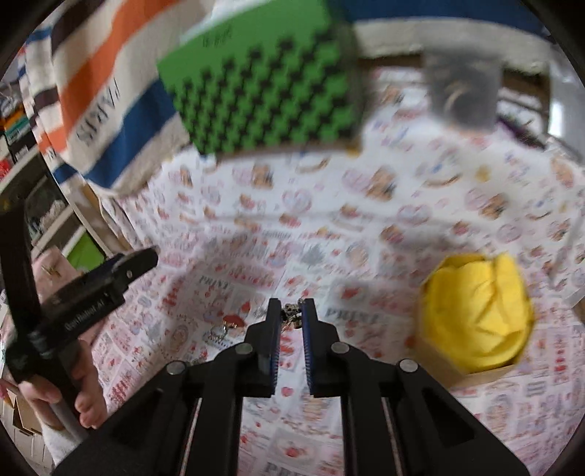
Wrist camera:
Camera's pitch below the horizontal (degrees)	42 deg
